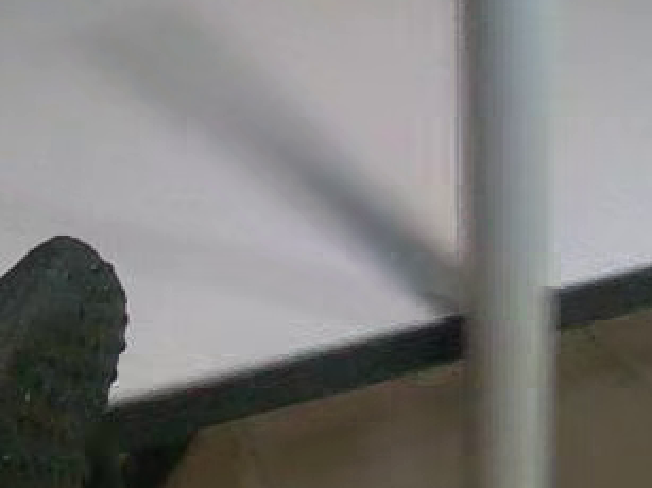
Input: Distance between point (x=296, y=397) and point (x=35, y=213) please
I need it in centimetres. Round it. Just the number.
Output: 12
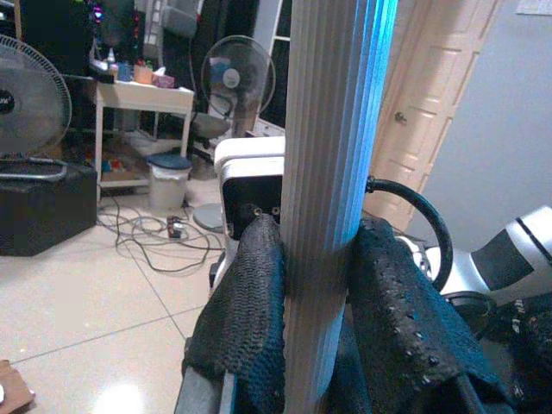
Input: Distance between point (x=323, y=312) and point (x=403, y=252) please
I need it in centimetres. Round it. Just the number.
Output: 3
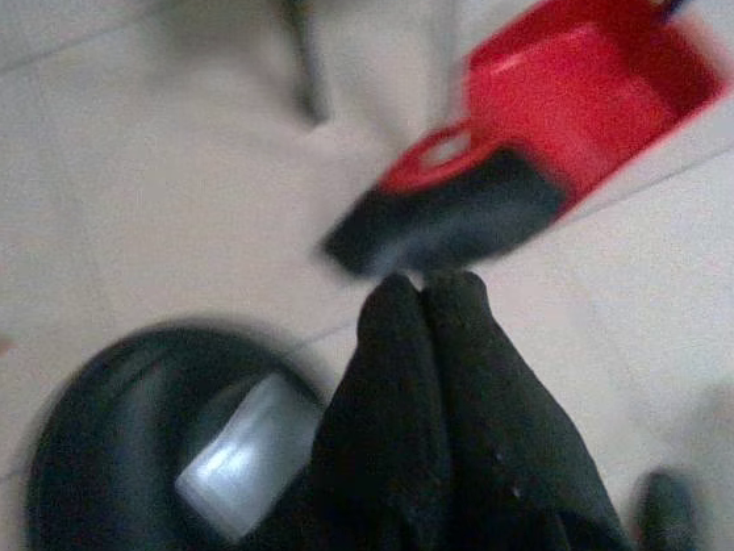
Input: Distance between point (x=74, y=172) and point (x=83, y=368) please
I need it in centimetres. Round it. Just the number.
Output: 45
